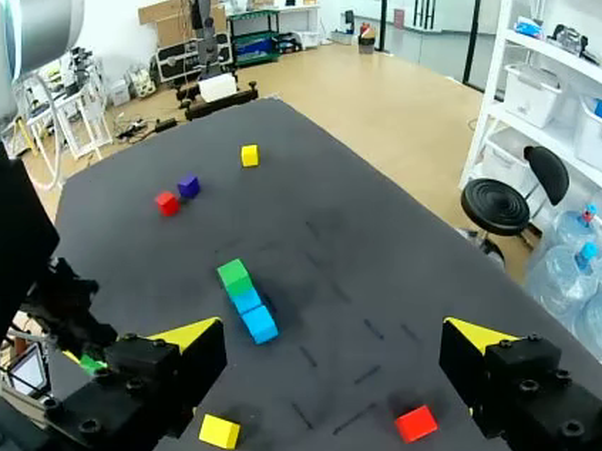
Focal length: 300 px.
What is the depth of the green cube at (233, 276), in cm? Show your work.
Real size: about 4.1 cm
Opposite edges: (227, 263), (243, 294)
Size in pixels = sqrt((243 - 227)^2 + (294 - 263)^2) = 35 px
Depth = focal length * real size / size in pixels = 300 * 4.1 / 35 = 35.1 cm
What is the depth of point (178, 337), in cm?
8.2
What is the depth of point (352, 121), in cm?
225.1
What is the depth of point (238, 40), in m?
3.294
